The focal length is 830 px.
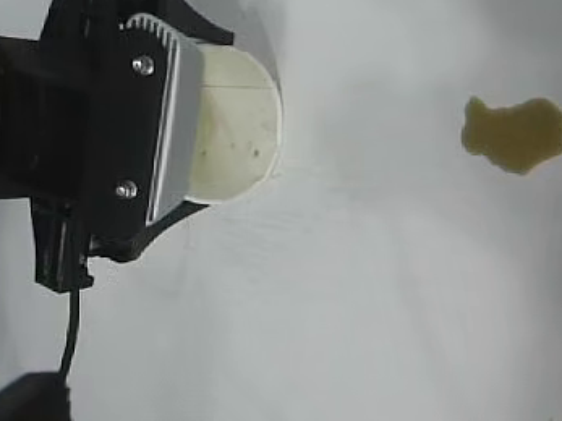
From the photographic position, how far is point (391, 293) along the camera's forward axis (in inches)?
15.71

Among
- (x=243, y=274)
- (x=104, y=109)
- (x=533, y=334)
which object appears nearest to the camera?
(x=104, y=109)

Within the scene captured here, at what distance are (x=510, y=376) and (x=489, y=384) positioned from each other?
1.2 centimetres

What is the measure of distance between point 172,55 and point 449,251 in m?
0.166

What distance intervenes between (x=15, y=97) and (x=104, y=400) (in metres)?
0.346

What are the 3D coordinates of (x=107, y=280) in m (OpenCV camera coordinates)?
(-0.118, 0.048, 0.577)

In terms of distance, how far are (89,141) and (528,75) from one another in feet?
0.587

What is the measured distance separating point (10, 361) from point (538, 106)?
50.5 centimetres

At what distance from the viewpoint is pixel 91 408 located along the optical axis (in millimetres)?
600

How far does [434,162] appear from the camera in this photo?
14.82 inches

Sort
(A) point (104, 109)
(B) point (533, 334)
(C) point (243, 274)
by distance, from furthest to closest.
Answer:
(C) point (243, 274)
(B) point (533, 334)
(A) point (104, 109)

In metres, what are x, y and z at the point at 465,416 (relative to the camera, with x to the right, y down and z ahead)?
(0.084, 0.094, 0.372)

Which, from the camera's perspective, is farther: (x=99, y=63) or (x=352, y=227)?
(x=352, y=227)

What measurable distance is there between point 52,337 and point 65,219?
14.26 inches

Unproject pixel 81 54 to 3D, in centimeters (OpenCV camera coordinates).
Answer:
(-6.8, -5.3, 28.9)

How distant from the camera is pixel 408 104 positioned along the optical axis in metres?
0.385

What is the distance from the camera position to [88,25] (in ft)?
0.950

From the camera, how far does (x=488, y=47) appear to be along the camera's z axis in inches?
13.91

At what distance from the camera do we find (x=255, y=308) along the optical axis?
47.1cm

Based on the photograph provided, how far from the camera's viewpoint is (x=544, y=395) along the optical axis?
0.342 meters

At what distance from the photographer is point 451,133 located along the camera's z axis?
36.9 centimetres

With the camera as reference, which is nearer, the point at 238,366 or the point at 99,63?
the point at 99,63
